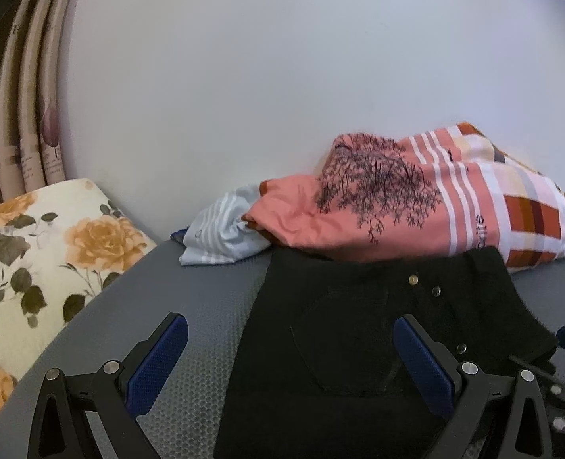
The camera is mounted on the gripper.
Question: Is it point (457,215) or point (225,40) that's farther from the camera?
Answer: point (225,40)

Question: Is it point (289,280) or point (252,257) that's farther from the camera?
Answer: point (252,257)

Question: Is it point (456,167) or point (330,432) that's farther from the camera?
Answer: point (456,167)

